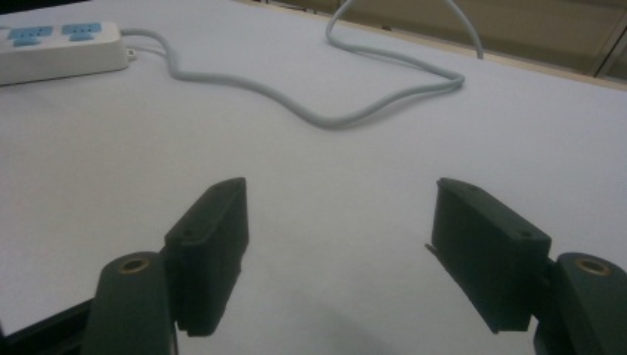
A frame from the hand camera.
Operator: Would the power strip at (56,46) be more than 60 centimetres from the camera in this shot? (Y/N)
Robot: N
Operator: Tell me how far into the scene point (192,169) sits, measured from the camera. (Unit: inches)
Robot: 8.3
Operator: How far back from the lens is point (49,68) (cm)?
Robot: 28.9
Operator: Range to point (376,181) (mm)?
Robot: 212
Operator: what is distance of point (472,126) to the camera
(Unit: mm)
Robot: 269
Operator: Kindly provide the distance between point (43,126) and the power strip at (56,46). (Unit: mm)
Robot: 93
